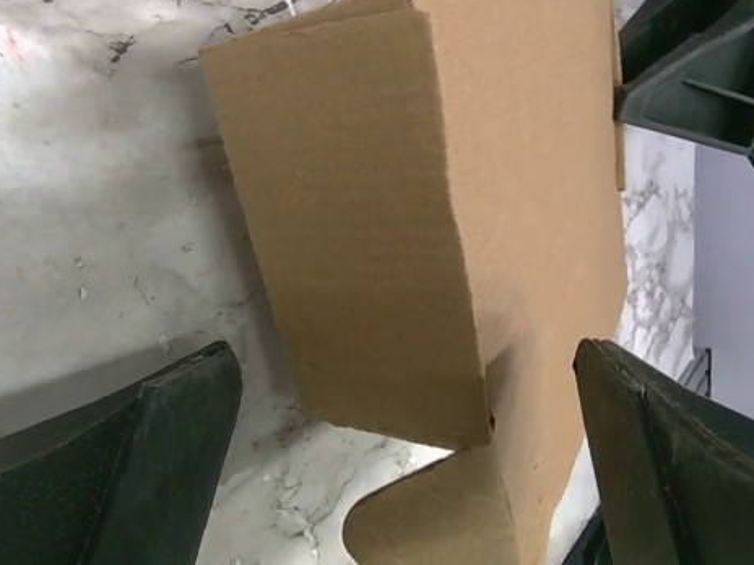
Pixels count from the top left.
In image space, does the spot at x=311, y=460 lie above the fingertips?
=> No.
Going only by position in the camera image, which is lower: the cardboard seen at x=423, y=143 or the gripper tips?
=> In the camera image, the gripper tips appear lower than the cardboard seen at x=423, y=143.
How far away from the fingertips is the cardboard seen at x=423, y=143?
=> Around 5 centimeters, I'd say.
